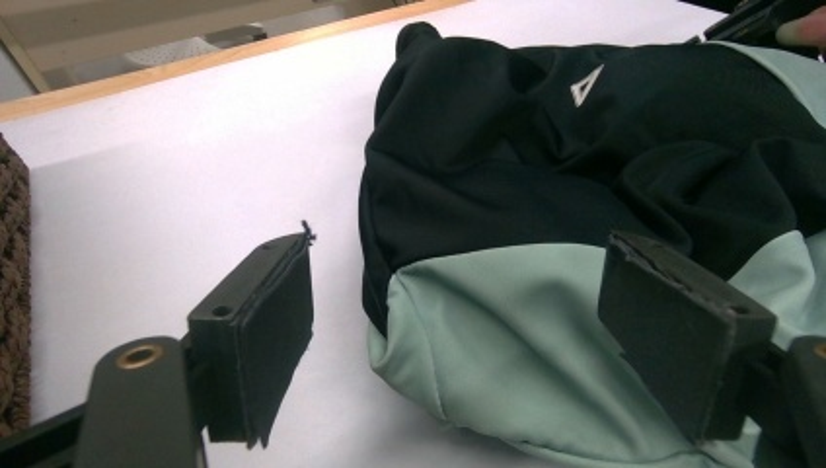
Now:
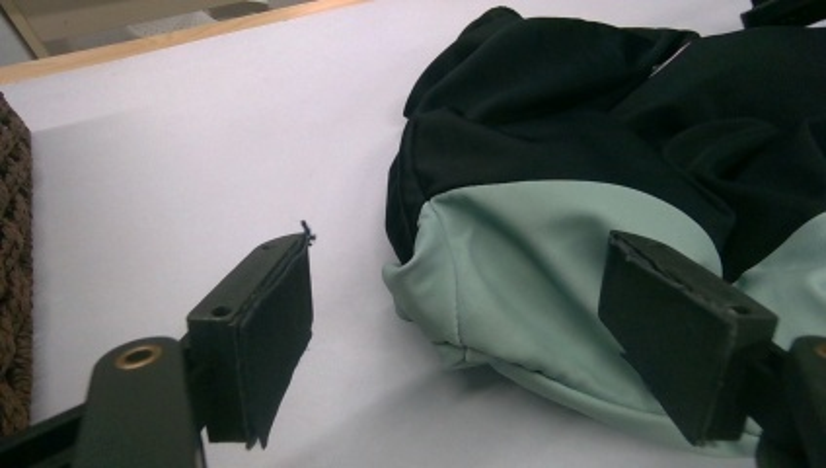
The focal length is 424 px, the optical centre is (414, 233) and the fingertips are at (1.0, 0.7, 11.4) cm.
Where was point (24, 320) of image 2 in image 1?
[22, 359]
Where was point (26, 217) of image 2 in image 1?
[24, 255]
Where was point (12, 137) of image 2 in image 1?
[11, 176]
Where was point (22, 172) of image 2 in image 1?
[20, 210]
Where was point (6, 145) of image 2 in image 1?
[5, 184]
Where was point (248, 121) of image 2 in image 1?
[239, 153]
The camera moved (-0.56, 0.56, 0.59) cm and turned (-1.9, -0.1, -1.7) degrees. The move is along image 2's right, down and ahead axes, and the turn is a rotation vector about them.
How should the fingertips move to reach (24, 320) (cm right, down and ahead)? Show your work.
Match in image 1: (22, 359)
Lens distortion: small
Corrected for the turn = (22, 359) rotated by (1.9, 0.1, 1.7) degrees = (23, 332)
Shift in y = 332 − 320 = 12 px
Pixels from centre = 332 − 233 = 99 px
Depth = (focal length × move down − pixels from centre × move ahead) ÷ shift = (424 × 0.56 − 99 × 0.59) ÷ 12 = (237.44 − 58.41) ÷ 12 = 179.03 ÷ 12 = 14.9 cm
Right of the camera = (x − centre x) × depth ÷ focal length = (24 − 414) × 14.9 ÷ 424 = -13.7 cm
Down from the camera = (y − centre y) × depth ÷ focal length = (320 − 233) × 14.9 ÷ 424 = 3.1 cm
From the fingertips = (right, down, depth) − fingertips = (-13.7, 3.1, 14.9) − (1.0, 0.7, 11.4) = (-14.7, 2.4, 3.5) cm
Between the fingers? no
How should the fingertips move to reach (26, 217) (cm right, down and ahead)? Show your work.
Match in image 1: (24, 255)
Lens distortion: small
Corrected for the turn = (24, 255) rotated by (1.9, 0.1, 1.7) degrees = (25, 229)
Shift in y = 229 − 217 = 12 px
Pixels from centre = 229 − 233 = -4 px
Depth = (focal length × move down − pixels from centre × move ahead) ÷ shift = (424 × 0.56 − (-4) × 0.59) ÷ 12 = (237.44 − (-2.36)) ÷ 12 = 239.8 ÷ 12 = 20.0 cm
Right of the camera ≈ -18.5 cm
Down from the camera ≈ -0.8 cm
From the fingertips = (right, down, depth) − fingertips = (-18.5, -0.8, 20.0) − (1.0, 0.7, 11.4) = (-19.5, -1.5, 8.6) cm
Between the fingers? no
